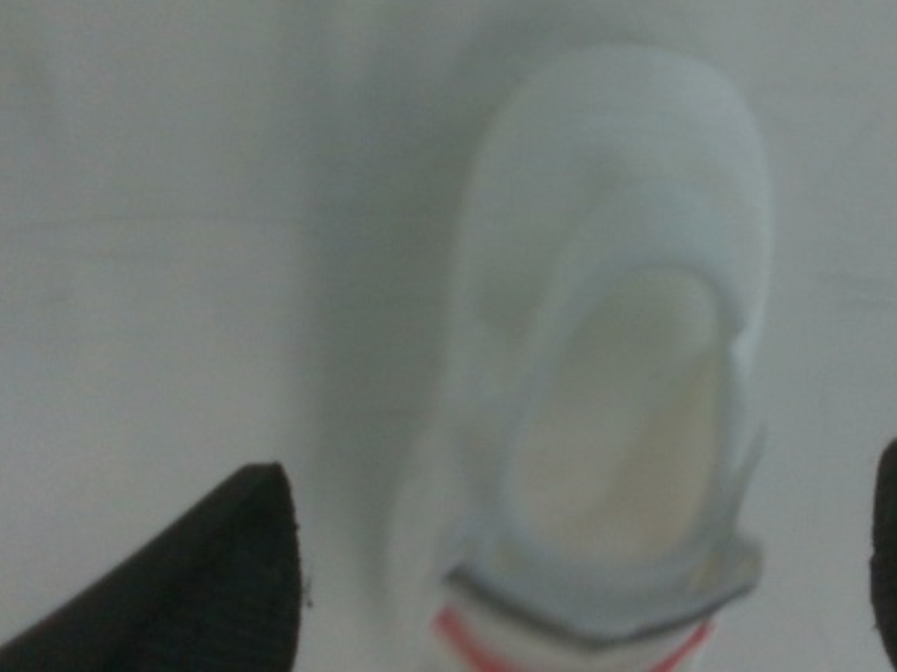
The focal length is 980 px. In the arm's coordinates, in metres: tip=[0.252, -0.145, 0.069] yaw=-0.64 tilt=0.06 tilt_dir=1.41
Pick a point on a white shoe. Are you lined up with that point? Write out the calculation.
White shoe: at (569, 552)
Going straight down, the gripper lands at: (599, 403)
Gap right in the picture ≈ -0.005 m
Gap up in the picture ≈ -0.020 m
Picture right, in the arm's axes = (cos(yaw), sin(yaw)) = (cos(-0.64), sin(-0.64)) = (0.802, -0.597)
Picture up, in the arm's axes = (-sin(yaw), cos(yaw)) = (0.597, 0.802)
Move = gap right × picture right + gap up × picture up = -0.005 × (0.802, -0.597) + (-0.020) × (0.597, 0.802) = (-0.016, -0.013) m
Target = tip + move = (0.252, -0.145) + (-0.016, -0.013) = (0.236, -0.158) m
Length of the move = √((-0.016)² + (-0.013)²) = 0.021 m
Lined up (within 0.02 m)? 0.021 ≥ 0.02, so no
